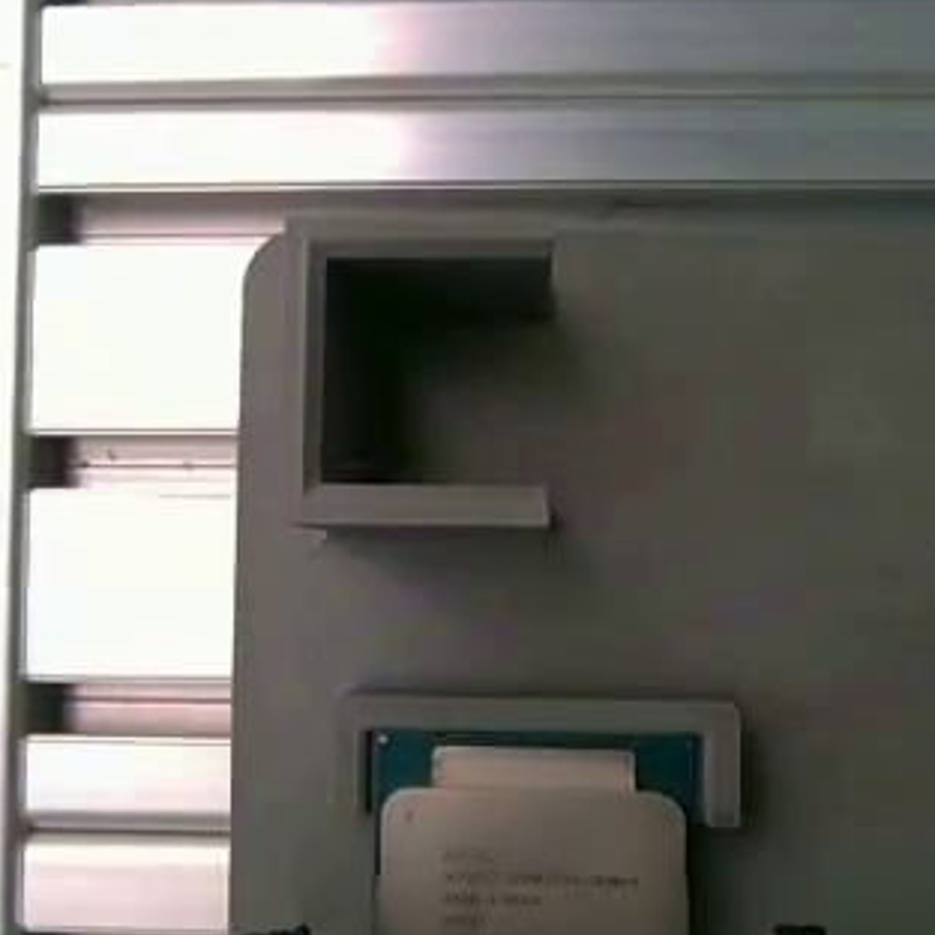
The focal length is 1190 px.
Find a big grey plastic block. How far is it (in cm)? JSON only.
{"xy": [394, 298], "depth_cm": 16.8}
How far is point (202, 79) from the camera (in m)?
0.20
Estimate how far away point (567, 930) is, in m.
0.17
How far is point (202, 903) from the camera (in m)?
0.19
